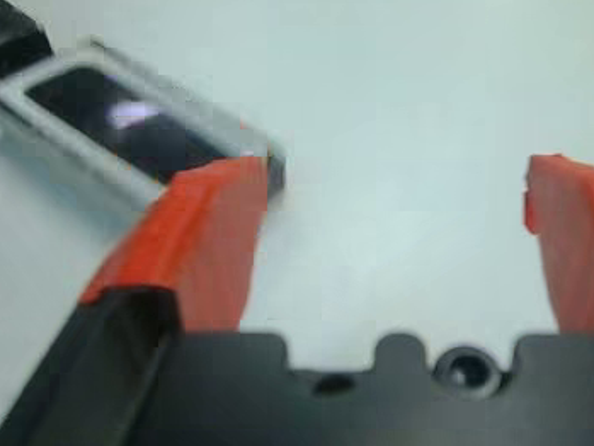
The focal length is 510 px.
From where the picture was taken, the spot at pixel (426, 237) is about 18 cm away.
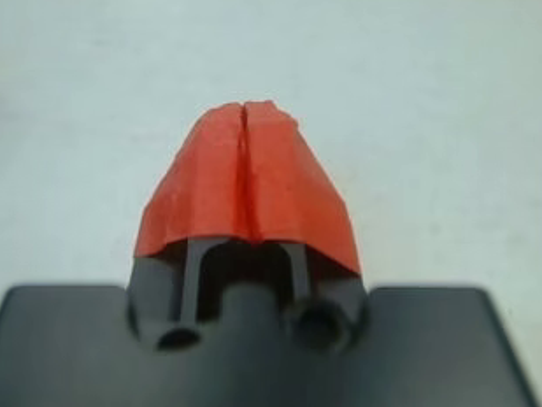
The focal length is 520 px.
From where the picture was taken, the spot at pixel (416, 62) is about 19 cm away.
